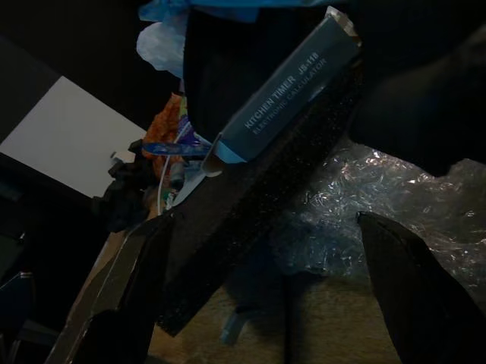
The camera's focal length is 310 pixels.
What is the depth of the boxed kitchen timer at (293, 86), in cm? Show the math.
Actual span ≈ 9.4 cm
Edges: (226, 163), (349, 24)
Span in the image = √((349 - 226)² + (163 - 24)²) = 186 px
Depth = focal length × actual span / span in the image = 310 × 9.4 / 186 = 15.7 cm
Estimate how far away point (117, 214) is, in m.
0.571
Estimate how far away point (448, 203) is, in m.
0.114
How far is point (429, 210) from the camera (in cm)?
11.8
